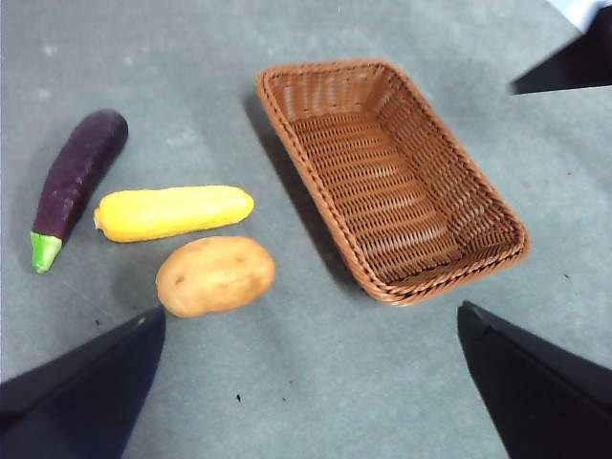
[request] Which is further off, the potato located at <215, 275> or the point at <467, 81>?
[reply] the point at <467, 81>
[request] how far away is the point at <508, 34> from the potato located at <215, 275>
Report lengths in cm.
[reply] about 73.6 cm
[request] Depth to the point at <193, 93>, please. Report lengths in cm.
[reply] about 50.3 cm
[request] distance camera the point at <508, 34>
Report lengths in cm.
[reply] about 78.7 cm
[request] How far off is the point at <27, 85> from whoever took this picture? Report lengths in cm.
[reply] about 44.7 cm
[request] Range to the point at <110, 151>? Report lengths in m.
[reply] about 0.400 m
